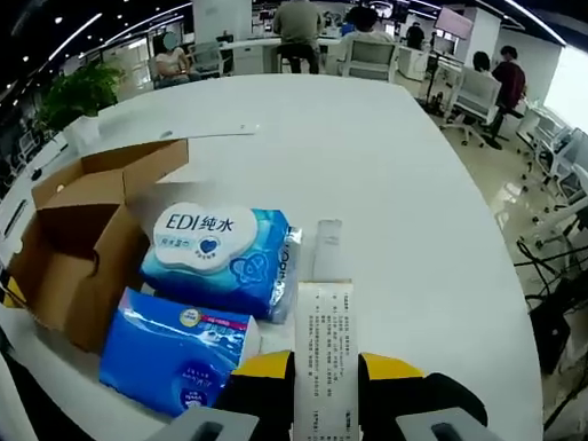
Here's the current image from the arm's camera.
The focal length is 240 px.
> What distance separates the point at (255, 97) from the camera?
Approximately 64.8cm.
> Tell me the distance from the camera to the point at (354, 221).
Approximately 29.9cm.
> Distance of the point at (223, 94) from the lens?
Approximately 70.3cm.
